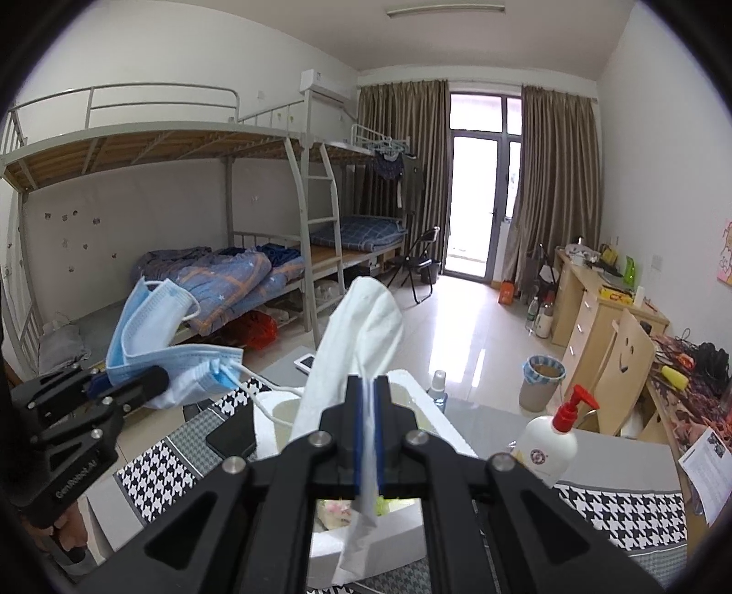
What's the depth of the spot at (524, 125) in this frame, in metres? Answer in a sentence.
In camera coordinates, the spot at (524, 125) has a depth of 2.41 m.

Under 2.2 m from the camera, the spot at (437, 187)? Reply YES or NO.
NO.

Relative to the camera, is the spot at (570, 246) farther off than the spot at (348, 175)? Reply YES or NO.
NO.

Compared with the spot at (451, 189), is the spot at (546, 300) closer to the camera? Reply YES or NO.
YES.

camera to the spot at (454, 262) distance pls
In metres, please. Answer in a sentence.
In camera coordinates, the spot at (454, 262) has a depth of 3.68 m.

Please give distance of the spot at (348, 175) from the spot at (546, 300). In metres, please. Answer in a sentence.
The distance separating the spot at (348, 175) and the spot at (546, 300) is roughly 3.07 m.

